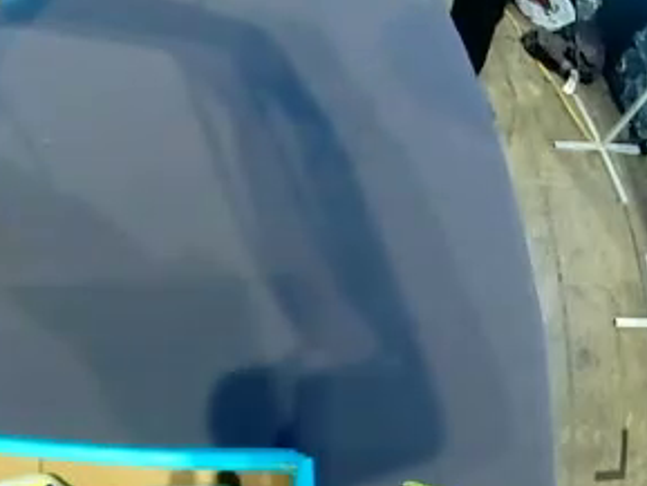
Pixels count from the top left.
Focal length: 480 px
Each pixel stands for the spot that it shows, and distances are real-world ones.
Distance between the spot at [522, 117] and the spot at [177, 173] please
~58in.
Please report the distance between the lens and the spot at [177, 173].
~17in.
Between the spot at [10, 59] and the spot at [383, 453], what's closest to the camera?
The spot at [383, 453].
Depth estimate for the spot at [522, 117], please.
~62in.
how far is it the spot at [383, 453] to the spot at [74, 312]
~12in.
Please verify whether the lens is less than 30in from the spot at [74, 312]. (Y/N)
Y.
